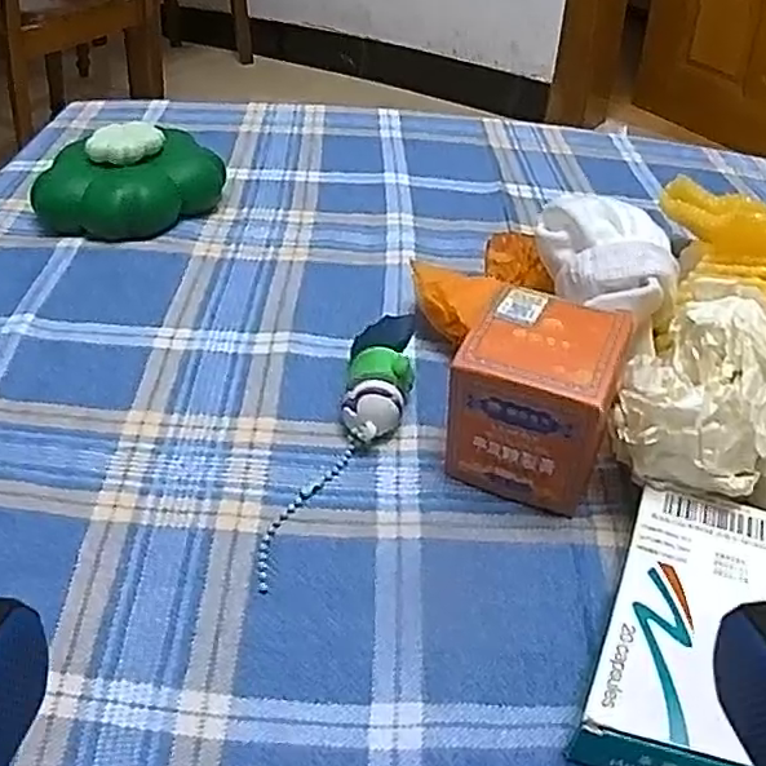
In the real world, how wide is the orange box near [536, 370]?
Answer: approximately 4.6 cm
